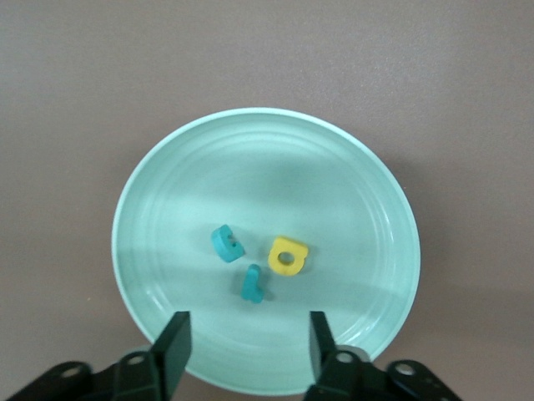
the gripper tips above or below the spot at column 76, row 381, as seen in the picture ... Above
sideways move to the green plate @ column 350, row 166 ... Right 6.0 cm
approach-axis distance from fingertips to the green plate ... 4.1 cm
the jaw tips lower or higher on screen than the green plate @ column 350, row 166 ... Lower
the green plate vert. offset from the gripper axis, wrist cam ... Up 8.2 cm
